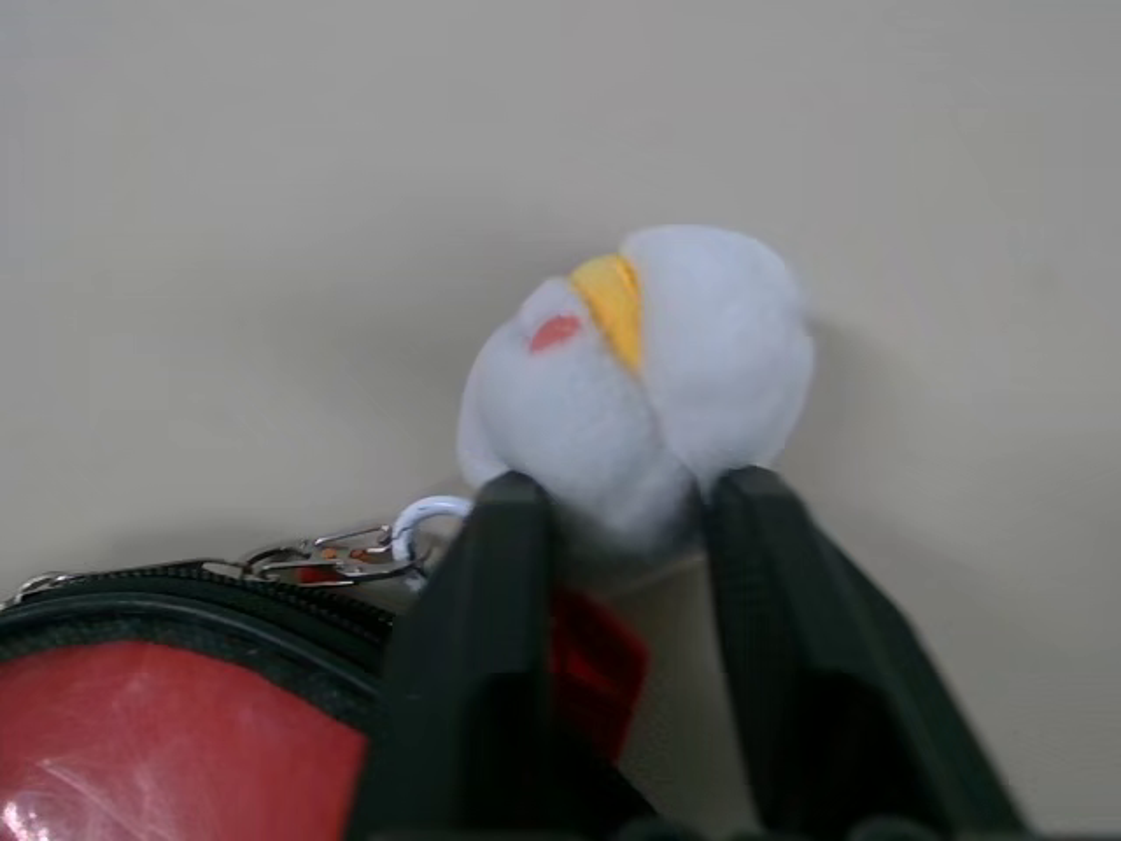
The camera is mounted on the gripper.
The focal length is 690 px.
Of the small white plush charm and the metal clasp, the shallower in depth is the small white plush charm.
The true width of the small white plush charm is 0.045 metres.
